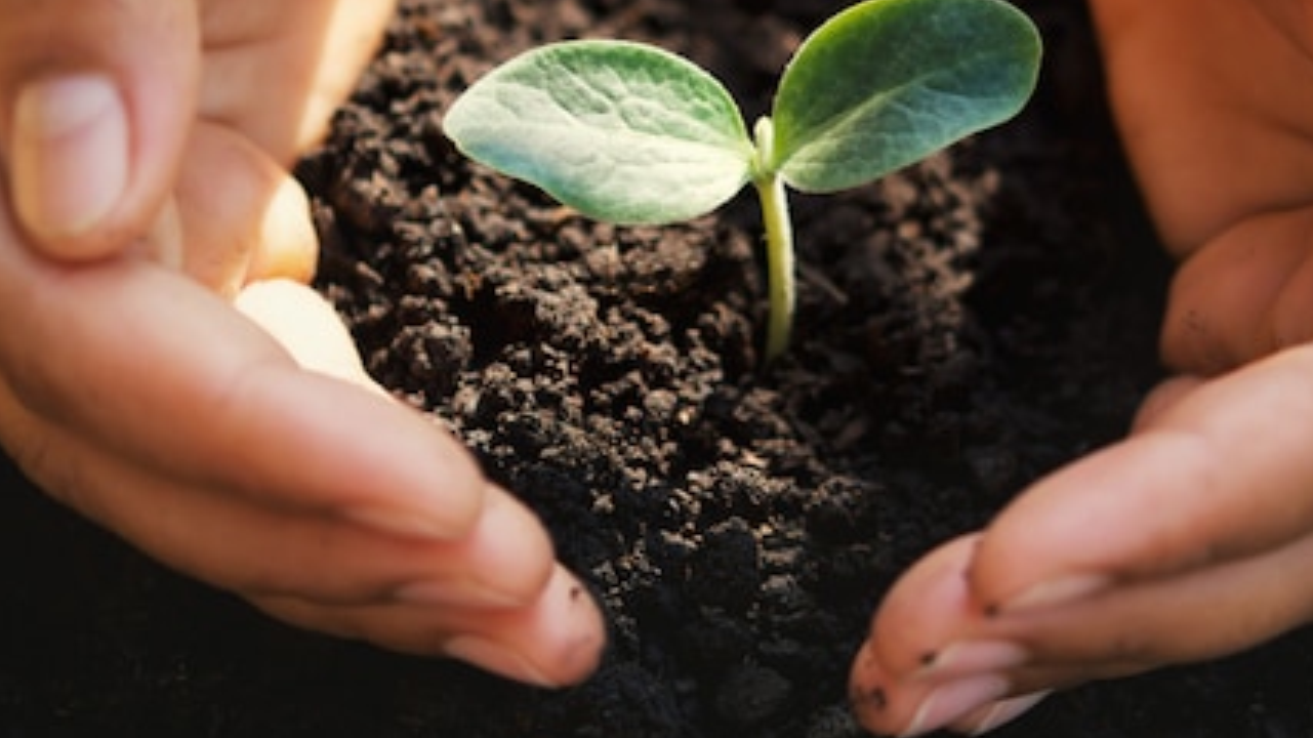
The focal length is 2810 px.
The distance of the green leaf near (610,130) from the green sprout near (705,139) is about 1.2 cm.
Comparing how far the spot at pixel (305,241) and the spot at pixel (364,545) are from the camera, the nearer is the spot at pixel (364,545).
The green leaf near (610,130) appears at a camera distance of 30.9 cm.
As far as I can tell, the spot at pixel (717,318) is 33.2 cm from the camera.
From where the picture was taken, the green sprout near (705,139) is about 31.5 cm away.
The spot at pixel (315,66) lies at roughly 34.4 cm from the camera.
